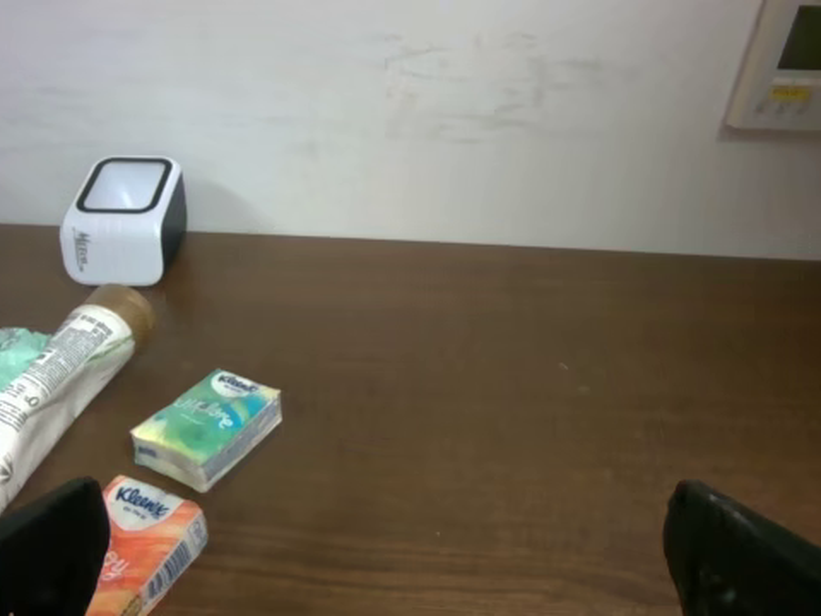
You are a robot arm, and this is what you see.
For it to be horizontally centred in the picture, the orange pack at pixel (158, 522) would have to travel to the right.
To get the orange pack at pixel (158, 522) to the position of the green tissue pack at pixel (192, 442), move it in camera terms 3 mm right, 28 mm up and 41 mm forward.
